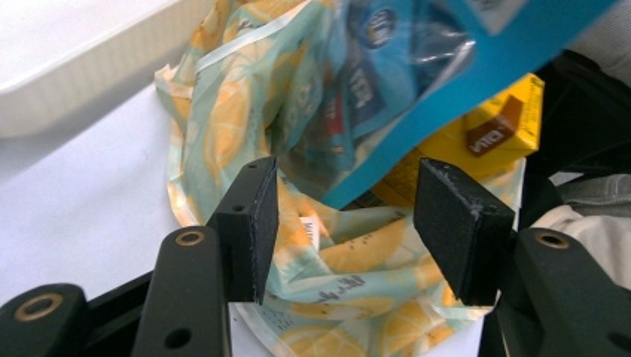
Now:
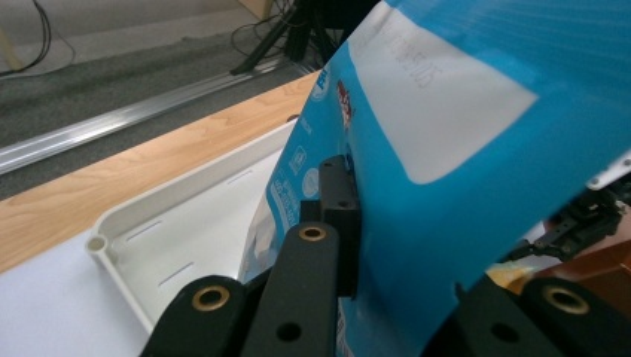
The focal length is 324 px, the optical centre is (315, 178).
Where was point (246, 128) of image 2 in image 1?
out of view
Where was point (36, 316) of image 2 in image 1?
out of view
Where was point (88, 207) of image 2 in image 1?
out of view
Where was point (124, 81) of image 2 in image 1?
out of view
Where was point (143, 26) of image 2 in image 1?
out of view
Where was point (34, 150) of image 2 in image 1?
out of view
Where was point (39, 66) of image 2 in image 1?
out of view
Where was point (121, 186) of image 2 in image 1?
out of view
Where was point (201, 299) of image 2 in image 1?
on the gripper
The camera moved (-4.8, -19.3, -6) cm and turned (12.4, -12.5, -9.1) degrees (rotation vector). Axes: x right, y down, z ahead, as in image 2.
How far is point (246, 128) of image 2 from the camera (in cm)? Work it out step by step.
Match in image 1: out of view, so can't triangulate
Depth by eye ≈ 45.9 cm
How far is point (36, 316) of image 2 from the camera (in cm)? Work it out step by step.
Match in image 1: out of view, so can't triangulate
Depth by eye ≈ 25.5 cm
